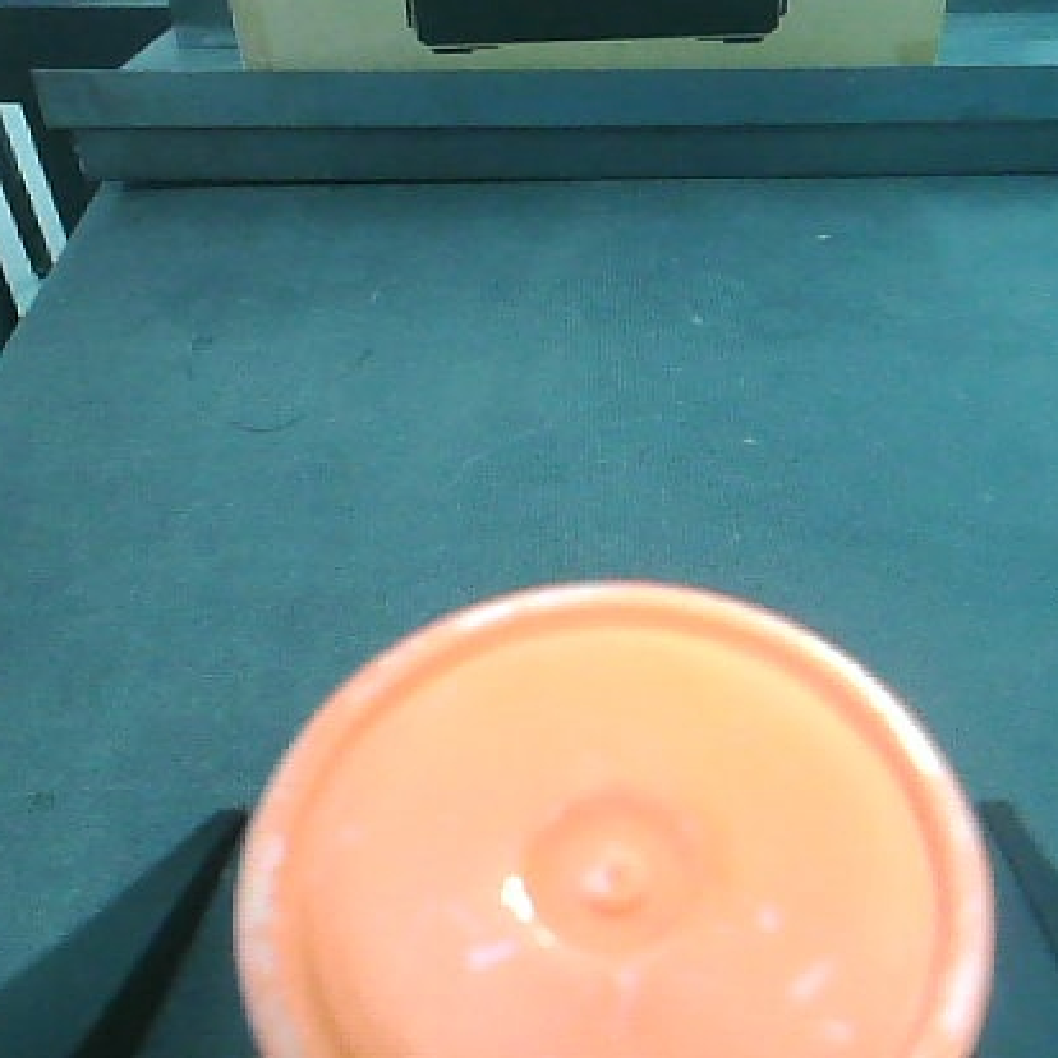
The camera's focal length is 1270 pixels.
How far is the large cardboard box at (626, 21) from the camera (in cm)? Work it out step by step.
Real size ≈ 44.7 cm
Opposite edges: (236, 21), (941, 21)
Apparent size = 941 - 236 = 705 px
Distance from the camera = focal length · real size / apparent size = 1270 · 44.7 / 705 = 80.5 cm
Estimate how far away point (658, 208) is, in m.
0.845
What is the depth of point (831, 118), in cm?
82.3
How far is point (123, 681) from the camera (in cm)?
54.8
